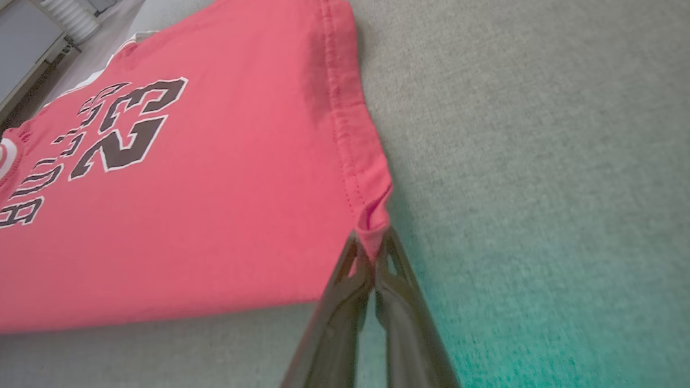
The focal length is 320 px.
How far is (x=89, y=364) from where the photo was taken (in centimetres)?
15.4

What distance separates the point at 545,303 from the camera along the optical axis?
0.089 meters

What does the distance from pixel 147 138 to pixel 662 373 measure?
27.0 cm

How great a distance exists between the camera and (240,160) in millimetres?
167

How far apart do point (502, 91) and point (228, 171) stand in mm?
134

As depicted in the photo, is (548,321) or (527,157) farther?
(527,157)

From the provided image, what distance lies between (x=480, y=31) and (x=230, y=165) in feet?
0.462

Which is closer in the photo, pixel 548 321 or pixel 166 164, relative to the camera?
pixel 548 321

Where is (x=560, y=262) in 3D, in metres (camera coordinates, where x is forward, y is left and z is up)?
(0.093, -0.067, -0.021)

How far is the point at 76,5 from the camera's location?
2810 millimetres

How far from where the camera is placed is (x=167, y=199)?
176mm

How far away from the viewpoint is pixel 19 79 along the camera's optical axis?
7.095 ft

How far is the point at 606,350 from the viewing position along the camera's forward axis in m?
0.078

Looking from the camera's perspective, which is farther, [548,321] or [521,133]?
[521,133]

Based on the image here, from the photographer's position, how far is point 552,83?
123mm

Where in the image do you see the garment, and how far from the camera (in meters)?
[212, 210], 0.157 meters

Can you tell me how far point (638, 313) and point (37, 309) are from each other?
10.32 inches

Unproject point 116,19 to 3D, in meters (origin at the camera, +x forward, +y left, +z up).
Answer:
(2.868, 1.954, 1.493)
